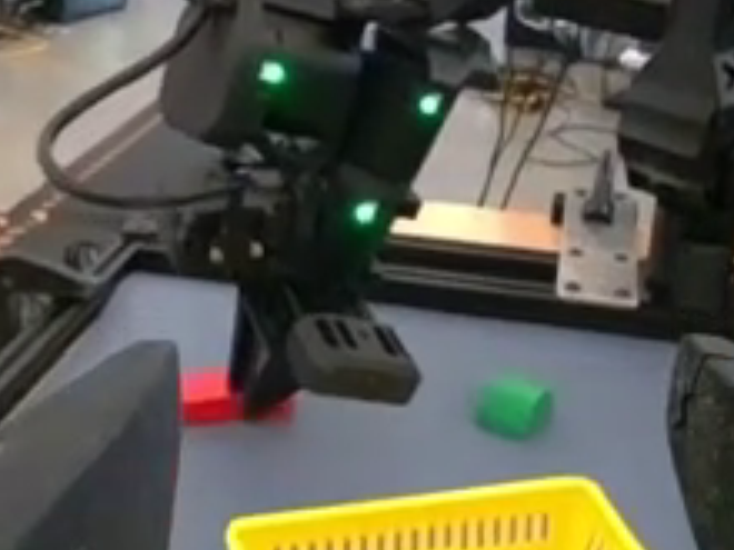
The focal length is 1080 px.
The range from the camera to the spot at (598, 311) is 68.8 cm.
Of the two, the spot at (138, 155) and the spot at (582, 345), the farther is the spot at (138, 155).
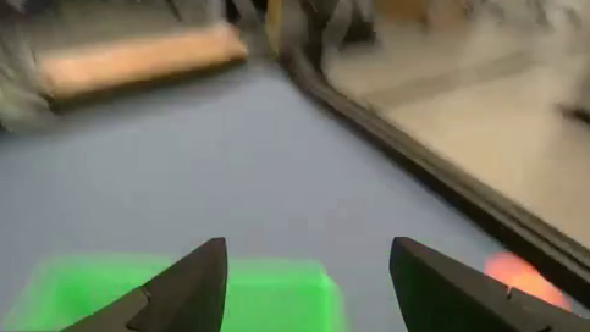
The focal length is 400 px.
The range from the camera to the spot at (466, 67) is 261.4 cm.
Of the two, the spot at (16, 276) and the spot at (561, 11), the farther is the spot at (561, 11).
